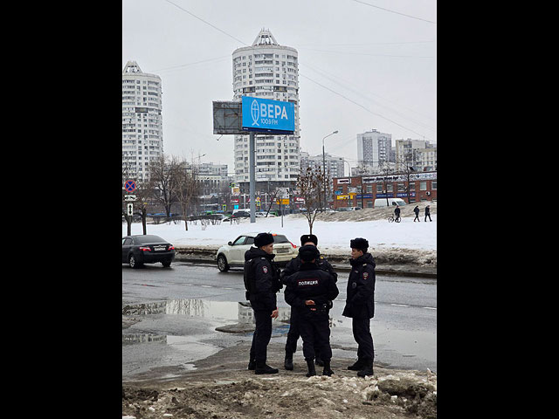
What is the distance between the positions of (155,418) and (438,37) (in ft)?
14.5

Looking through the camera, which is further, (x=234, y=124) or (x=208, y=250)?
(x=234, y=124)

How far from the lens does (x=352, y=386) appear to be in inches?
269

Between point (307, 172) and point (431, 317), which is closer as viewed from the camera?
point (431, 317)

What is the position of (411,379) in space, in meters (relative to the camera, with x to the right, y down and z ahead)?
(1.50, 1.92, 7.00)

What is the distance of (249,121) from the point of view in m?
55.4

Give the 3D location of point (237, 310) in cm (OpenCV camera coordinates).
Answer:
(-97, 231, 1415)

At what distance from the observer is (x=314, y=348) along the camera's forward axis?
8.08m

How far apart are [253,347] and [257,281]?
3.34 feet

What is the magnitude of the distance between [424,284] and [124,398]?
43.7 ft

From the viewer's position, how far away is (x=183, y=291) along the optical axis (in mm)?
17844

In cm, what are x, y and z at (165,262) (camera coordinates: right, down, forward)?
(-488, 226, 2652)

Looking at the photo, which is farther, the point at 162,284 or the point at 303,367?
the point at 162,284

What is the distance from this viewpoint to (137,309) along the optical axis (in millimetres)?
14539

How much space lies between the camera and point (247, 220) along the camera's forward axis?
65750mm

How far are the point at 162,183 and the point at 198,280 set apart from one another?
158 ft

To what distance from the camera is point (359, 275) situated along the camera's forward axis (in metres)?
7.97

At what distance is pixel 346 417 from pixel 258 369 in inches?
96.4

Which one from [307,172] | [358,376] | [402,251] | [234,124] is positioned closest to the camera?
[358,376]

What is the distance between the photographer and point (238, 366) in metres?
8.83

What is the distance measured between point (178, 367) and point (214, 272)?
47.3 feet

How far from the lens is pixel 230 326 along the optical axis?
39.7 feet

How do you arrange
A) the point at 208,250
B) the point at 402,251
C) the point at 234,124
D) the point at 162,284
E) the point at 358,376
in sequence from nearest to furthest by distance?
the point at 358,376 → the point at 162,284 → the point at 402,251 → the point at 208,250 → the point at 234,124
